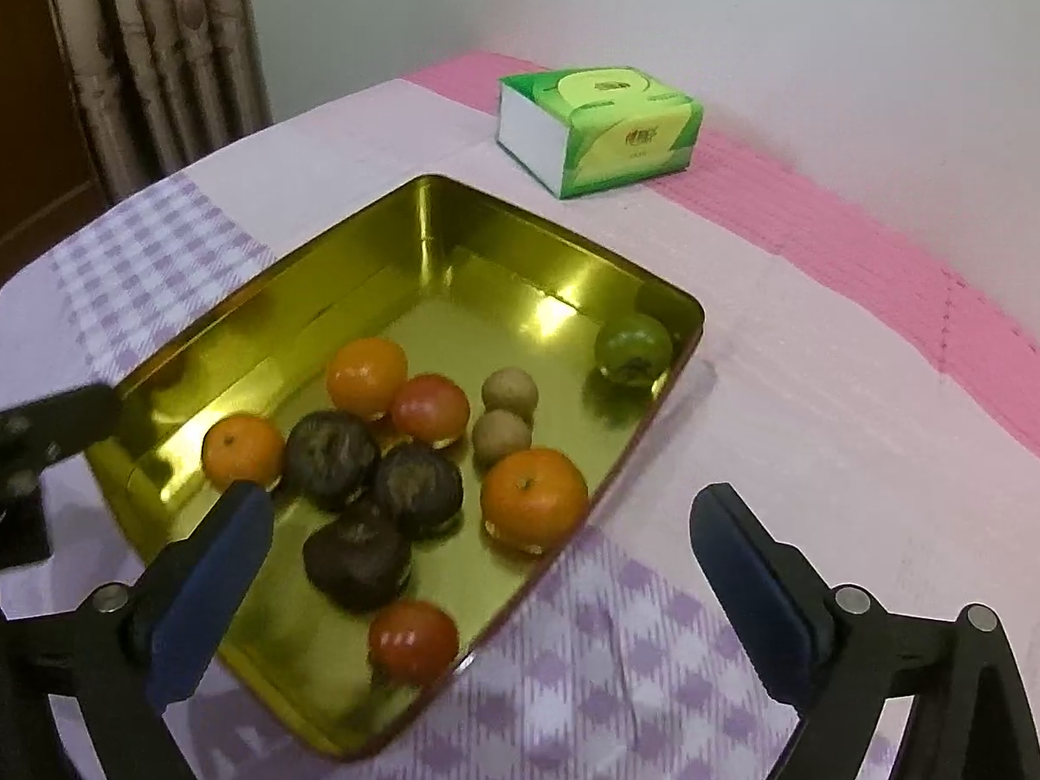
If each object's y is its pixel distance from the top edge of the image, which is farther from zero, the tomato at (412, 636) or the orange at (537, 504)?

The tomato

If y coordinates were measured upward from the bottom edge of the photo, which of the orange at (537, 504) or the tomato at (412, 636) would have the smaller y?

The tomato

